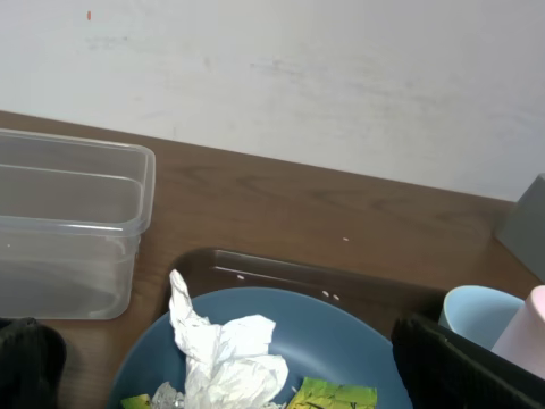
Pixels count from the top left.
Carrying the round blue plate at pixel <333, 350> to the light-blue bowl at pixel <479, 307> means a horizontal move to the right in the frame.
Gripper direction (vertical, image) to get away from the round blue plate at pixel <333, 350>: up.
